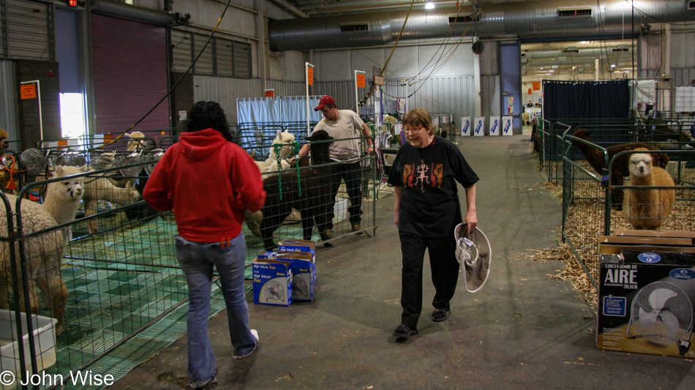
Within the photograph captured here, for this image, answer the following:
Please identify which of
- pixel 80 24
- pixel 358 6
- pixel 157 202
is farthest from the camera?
pixel 358 6

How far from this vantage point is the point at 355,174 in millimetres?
6266

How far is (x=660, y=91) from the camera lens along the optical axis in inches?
831

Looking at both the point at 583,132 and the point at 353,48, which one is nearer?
the point at 583,132

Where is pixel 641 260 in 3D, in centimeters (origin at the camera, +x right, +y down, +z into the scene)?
(191, 42, 313)

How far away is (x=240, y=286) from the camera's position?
9.76 feet

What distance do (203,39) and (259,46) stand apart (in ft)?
11.5

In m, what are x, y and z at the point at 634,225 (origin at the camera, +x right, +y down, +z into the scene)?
(3.17, 0.34, 5.32)

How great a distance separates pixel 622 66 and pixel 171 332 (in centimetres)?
3898

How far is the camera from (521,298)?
4.17 metres

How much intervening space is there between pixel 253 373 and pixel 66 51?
12756 millimetres

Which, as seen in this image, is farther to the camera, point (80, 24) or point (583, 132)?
point (80, 24)

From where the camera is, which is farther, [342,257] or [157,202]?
[342,257]

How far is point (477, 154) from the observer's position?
15.9 m

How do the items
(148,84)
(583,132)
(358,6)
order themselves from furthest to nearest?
(358,6)
(148,84)
(583,132)

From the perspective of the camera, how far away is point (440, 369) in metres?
3.03

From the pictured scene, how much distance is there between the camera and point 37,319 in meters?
3.12

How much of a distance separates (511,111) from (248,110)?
14.6 meters

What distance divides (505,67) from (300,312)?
2294 cm

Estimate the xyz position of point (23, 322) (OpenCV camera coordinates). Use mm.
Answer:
(-2213, 868, 3289)

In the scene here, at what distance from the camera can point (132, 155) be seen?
807 centimetres

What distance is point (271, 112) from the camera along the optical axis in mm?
15000

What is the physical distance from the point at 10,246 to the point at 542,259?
4.70 metres
